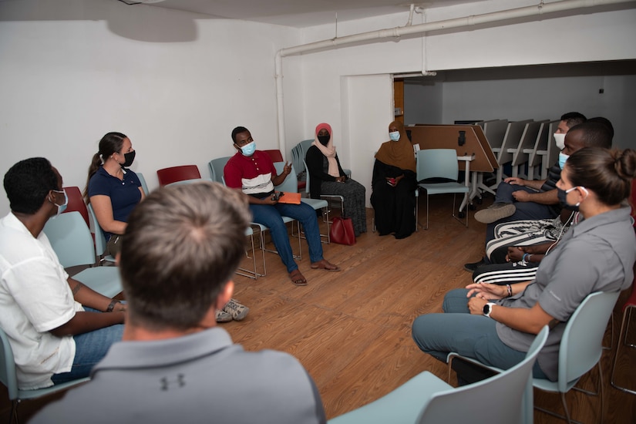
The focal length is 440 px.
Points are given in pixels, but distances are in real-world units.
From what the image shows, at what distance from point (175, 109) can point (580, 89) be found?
21.7ft

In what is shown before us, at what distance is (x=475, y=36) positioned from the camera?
4.70 metres

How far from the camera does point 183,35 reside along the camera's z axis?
185 inches

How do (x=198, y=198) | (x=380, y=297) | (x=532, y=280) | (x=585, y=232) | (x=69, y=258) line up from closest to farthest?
(x=198, y=198) < (x=585, y=232) < (x=532, y=280) < (x=69, y=258) < (x=380, y=297)

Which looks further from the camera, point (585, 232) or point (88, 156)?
point (88, 156)

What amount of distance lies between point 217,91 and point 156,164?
3.80 ft

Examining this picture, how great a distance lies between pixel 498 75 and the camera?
27.0ft

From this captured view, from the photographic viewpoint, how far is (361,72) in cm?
567

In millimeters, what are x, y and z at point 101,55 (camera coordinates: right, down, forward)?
(-2004, -1451, 4047)

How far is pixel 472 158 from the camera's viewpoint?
5.51 meters

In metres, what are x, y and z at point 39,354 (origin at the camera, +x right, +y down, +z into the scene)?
(-1.09, 0.55, 1.71)

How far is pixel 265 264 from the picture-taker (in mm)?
4324

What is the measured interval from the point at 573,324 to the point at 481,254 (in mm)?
2950

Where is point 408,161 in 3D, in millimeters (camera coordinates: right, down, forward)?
(1075, -602, 5215)

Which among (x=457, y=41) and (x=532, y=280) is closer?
(x=532, y=280)

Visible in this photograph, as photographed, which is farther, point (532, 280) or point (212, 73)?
point (212, 73)

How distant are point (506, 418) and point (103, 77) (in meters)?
4.23

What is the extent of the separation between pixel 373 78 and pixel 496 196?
9.05ft

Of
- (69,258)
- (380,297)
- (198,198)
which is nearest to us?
(198,198)

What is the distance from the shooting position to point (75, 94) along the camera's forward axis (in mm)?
3896

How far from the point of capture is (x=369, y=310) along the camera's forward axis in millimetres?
3271

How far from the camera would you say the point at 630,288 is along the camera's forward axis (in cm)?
263

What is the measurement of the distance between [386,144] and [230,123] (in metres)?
1.91
